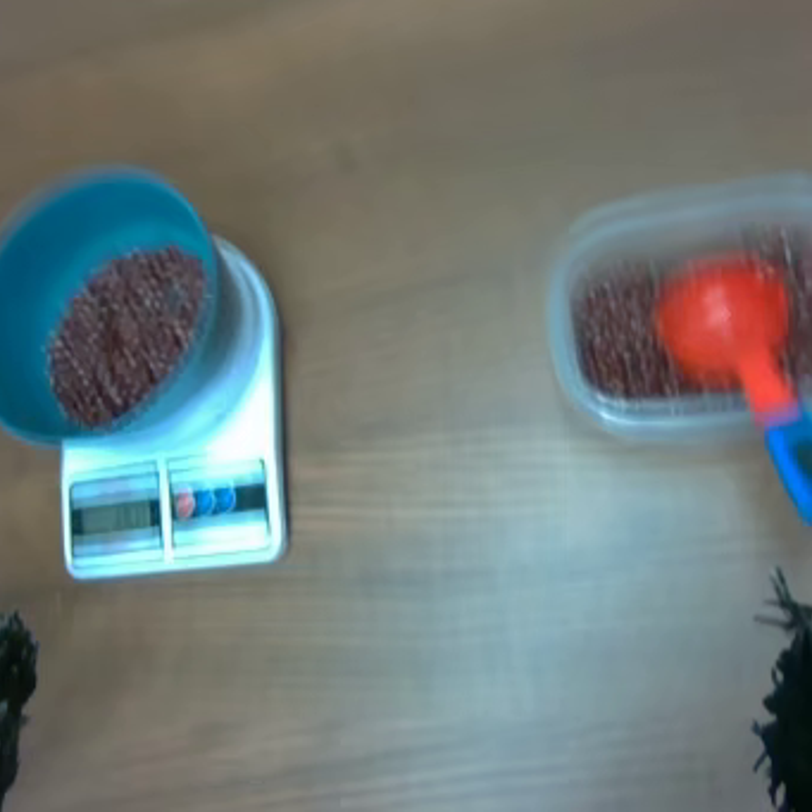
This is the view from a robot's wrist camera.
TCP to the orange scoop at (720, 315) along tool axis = 30.1 centimetres.
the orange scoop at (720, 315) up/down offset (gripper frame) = Down by 6.2 centimetres.
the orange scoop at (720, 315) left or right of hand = Right.
